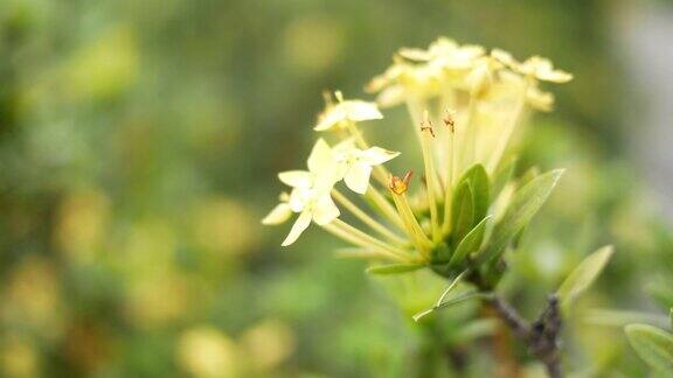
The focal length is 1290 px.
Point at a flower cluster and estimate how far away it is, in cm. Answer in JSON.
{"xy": [450, 151], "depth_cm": 30.6}
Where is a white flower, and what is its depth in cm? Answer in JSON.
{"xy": [310, 193], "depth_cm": 30.2}
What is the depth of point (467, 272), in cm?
31.0
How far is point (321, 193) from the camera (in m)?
0.298
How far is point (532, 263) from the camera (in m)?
0.390
